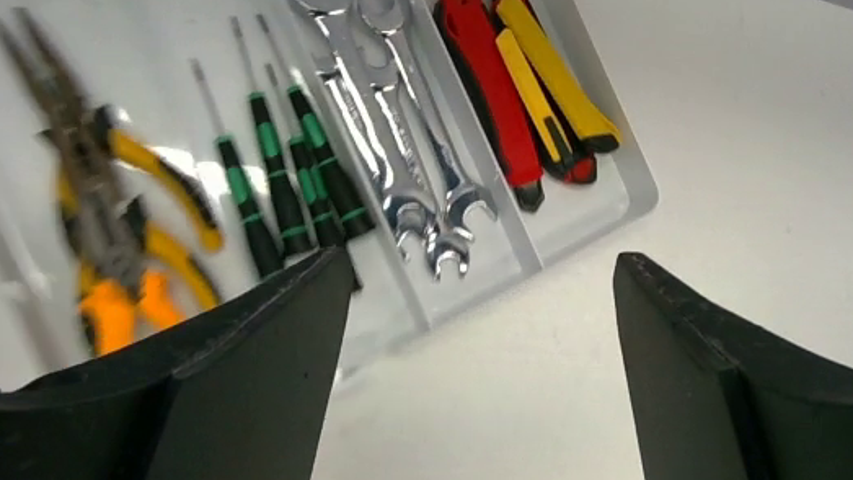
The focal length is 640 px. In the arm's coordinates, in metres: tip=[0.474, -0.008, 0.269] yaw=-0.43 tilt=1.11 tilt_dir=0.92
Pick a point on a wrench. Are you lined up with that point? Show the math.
Wrench: at (464, 196)
Where the gripper would land if it went straight down: (325, 291)
Error right in the image ≈ 0.083 m
Error up in the image ≈ 0.062 m
Image right, in the arm's axes = (cos(yaw), sin(yaw)) = (cos(-0.43), sin(-0.43)) = (0.909, -0.417)
Image up, in the arm's axes = (-sin(yaw), cos(yaw)) = (0.417, 0.909)
Move = error right × image right + error up × image up = 0.083 × (0.909, -0.417) + 0.062 × (0.417, 0.909) = (0.101, 0.022) m
Target = tip + move = (0.474, -0.008) + (0.101, 0.022) = (0.575, 0.014) m
Length of the move = √(0.101² + 0.022²) = 0.103 m
Lined up (within 0.02 m)? 0.103 ≥ 0.02, so no
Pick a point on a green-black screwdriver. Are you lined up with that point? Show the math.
Green-black screwdriver: at (263, 250)
Where the gripper would land if it went straight down: (325, 291)
Error right in the image ≈ -0.036 m
Error up in the image ≈ 0.022 m
Image right, in the arm's axes = (cos(yaw), sin(yaw)) = (cos(-0.43), sin(-0.43)) = (0.909, -0.417)
Image up, in the arm's axes = (-sin(yaw), cos(yaw)) = (0.417, 0.909)
Move = error right × image right + error up × image up = -0.036 × (0.909, -0.417) + 0.022 × (0.417, 0.909) = (-0.024, 0.035) m
Target = tip + move = (0.474, -0.008) + (-0.024, 0.035) = (0.450, 0.027) m
Length of the move = √((-0.024)² + 0.035²) = 0.042 m
Lined up (within 0.02 m)? 0.042 ≥ 0.02, so no
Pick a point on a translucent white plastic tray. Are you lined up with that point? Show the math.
Translucent white plastic tray: at (141, 2)
Where the gripper would land if it went straight down: (325, 291)
Error right in the image ≈ -0.111 m
Error up in the image ≈ 0.159 m
Image right, in the arm's axes = (cos(yaw), sin(yaw)) = (cos(-0.43), sin(-0.43)) = (0.909, -0.417)
Image up, in the arm's axes = (-sin(yaw), cos(yaw)) = (0.417, 0.909)
Move = error right × image right + error up × image up = -0.111 × (0.909, -0.417) + 0.159 × (0.417, 0.909) = (-0.035, 0.191) m
Target = tip + move = (0.474, -0.008) + (-0.035, 0.191) = (0.439, 0.183) m
Length of the move = √((-0.035)² + 0.191²) = 0.194 m
Lined up (within 0.02 m)? 0.194 ≥ 0.02, so no
